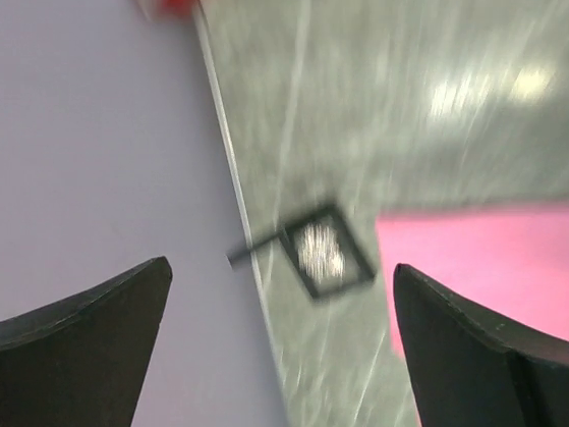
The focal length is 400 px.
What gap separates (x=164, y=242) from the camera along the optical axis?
36.7cm

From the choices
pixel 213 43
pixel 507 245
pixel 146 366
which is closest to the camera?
pixel 146 366

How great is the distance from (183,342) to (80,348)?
30.9 cm

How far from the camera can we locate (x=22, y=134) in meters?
0.280

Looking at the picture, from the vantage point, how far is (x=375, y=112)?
0.297 m

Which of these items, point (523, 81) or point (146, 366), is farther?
point (523, 81)

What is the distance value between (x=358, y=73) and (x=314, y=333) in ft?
0.796

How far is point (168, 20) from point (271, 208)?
201 mm

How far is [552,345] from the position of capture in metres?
0.072

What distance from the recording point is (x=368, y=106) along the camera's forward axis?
0.298 metres

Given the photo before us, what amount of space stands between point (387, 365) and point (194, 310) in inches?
7.45

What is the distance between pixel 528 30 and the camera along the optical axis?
23.1 cm

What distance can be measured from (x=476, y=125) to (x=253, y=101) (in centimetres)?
18.6

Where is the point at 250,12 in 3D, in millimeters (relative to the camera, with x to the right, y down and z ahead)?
(-28, -167, 334)

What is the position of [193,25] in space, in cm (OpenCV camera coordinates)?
(-8.5, -17.5, 37.6)

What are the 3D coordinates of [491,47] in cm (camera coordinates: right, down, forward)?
(12.8, -10.3, 24.4)

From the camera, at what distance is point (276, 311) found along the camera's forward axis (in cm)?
41.1

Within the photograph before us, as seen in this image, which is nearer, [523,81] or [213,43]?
[523,81]

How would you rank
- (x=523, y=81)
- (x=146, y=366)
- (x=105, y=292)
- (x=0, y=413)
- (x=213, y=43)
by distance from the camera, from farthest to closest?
(x=213, y=43), (x=523, y=81), (x=146, y=366), (x=105, y=292), (x=0, y=413)

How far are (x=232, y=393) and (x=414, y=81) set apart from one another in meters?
0.358

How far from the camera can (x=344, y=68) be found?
0.301 m

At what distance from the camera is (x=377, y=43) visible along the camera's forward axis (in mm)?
282

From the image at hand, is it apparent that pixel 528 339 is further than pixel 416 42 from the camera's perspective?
No
